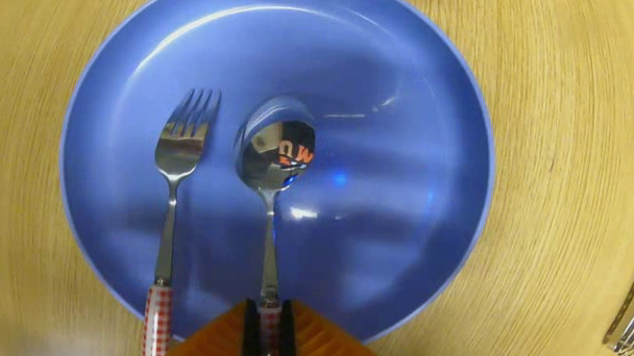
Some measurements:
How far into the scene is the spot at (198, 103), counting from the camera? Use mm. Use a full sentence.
In camera coordinates, the spot at (198, 103) has a depth of 164 mm.
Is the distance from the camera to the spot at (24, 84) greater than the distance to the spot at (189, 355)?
Yes
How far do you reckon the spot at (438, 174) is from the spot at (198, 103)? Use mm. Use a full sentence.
The distance separating the spot at (438, 174) and the spot at (198, 103) is roughly 127 mm.
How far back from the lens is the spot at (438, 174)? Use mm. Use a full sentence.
In camera coordinates, the spot at (438, 174) has a depth of 161 mm.
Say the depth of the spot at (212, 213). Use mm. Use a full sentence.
The spot at (212, 213) has a depth from the camera of 167 mm.
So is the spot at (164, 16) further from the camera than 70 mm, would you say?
Yes
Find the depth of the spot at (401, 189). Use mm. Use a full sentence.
Relative to the camera, the spot at (401, 189) sits at a depth of 166 mm.
